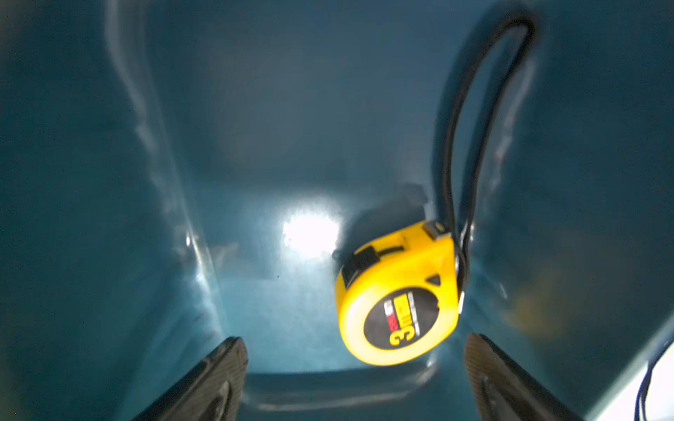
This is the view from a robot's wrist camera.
Question: Compared with the jaws, is the small yellow plastic tape measure at (397, 302) on the left or the right?
Answer: Right.

Question: Hand frame: the small yellow plastic tape measure at (397, 302)'s up/down offset from the tool axis?
Answer: Up by 12 mm.

Question: how far do the fingers have to go forward to get to the small yellow plastic tape measure at (397, 302)
Answer: 9 mm.

